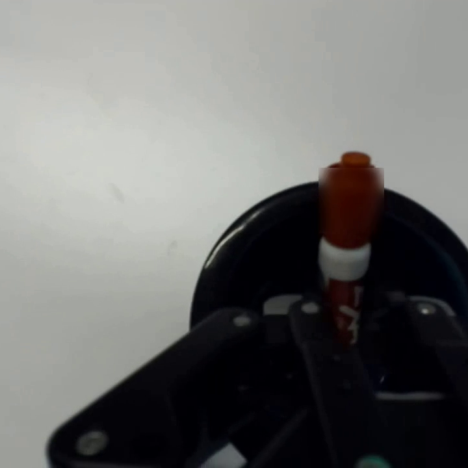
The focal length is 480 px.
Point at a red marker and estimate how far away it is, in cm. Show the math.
Pixel: (351, 230)
Endpoints: (318, 247), (371, 247)
Size in the image = 371 - 318 = 53 px
Physical size: about 1.7 cm
Distance = focal length * physical size / size in the image = 480 * 1.7 / 53 = 15.4 cm
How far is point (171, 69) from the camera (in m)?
0.288
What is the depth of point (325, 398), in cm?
8.6
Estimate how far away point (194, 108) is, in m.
0.281
